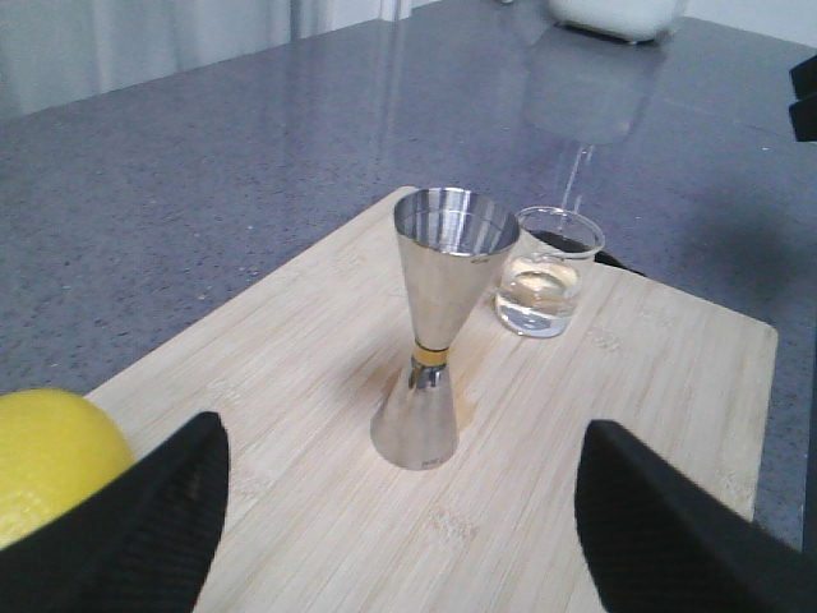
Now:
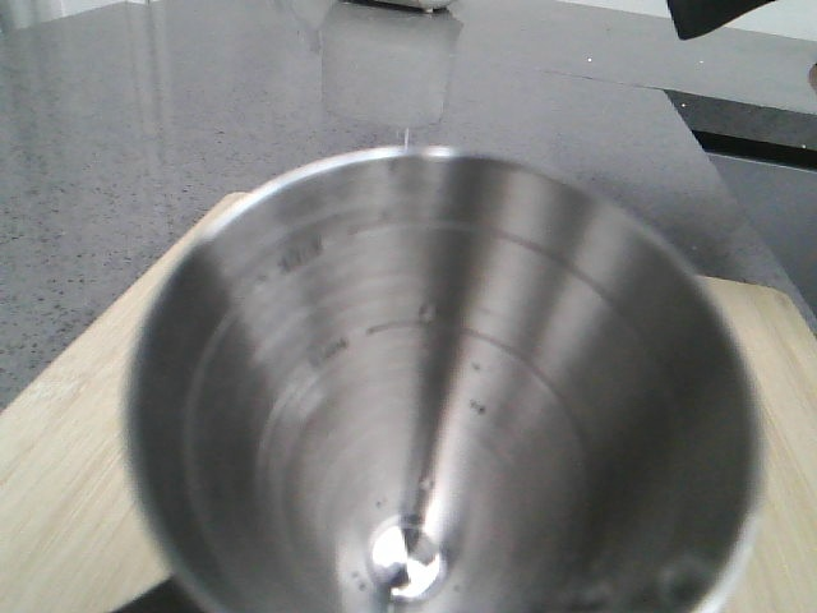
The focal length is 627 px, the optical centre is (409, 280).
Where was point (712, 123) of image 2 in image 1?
out of view
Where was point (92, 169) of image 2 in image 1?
[328, 154]
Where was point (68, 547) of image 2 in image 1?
[280, 338]
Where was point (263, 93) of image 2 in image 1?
[455, 110]
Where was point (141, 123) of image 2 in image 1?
[365, 125]
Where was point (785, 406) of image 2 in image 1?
[707, 391]
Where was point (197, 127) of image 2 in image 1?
[400, 132]
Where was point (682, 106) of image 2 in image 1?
out of view
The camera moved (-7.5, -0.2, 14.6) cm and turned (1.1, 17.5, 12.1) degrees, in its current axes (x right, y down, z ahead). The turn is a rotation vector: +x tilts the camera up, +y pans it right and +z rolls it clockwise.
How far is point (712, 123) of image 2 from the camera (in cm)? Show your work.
In image 1: out of view, so can't triangulate
Estimated depth ≈ 71.5 cm
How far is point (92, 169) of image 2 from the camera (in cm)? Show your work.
In image 1: (328, 154)
Lens distortion: small
With the camera's turn undone = (328, 154) rotated by (-1.1, -17.5, -12.1) degrees = (94, 198)
Disparity in y = 198 − 169 = 29 px
Pixels from centre = 198 − 280 = -82 px
Depth = (focal length × move down − pixels from centre × move ahead) ÷ disparity = (627 × (-0.2) − (-82) × 14.6) ÷ 29 = (-125.4 − (-1197.2)) ÷ 29 = 1071.8 ÷ 29 = 37.0 cm
